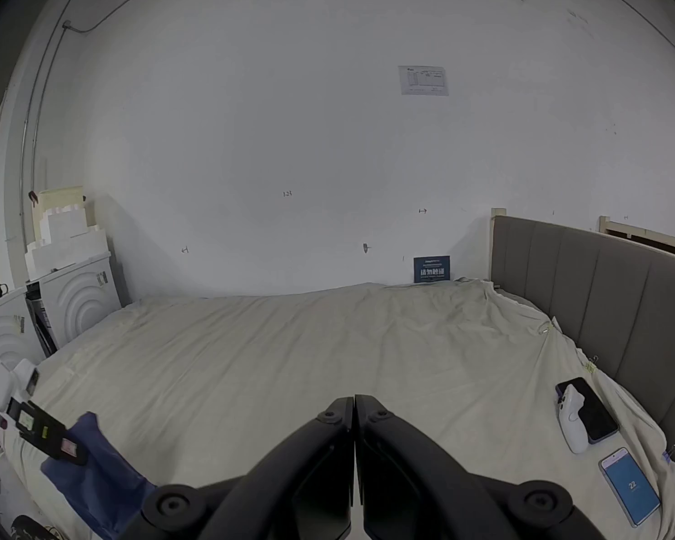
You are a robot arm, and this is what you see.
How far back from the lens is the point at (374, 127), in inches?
Estimated at 41.1 inches.
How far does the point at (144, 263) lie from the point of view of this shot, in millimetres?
About 1346 millimetres from the camera.
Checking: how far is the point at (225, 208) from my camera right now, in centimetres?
It's about 120.8 centimetres away.
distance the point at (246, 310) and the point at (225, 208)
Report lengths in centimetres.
54.7 centimetres or so.
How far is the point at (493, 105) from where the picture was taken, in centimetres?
92.9 centimetres.
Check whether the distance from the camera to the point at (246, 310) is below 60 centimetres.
no
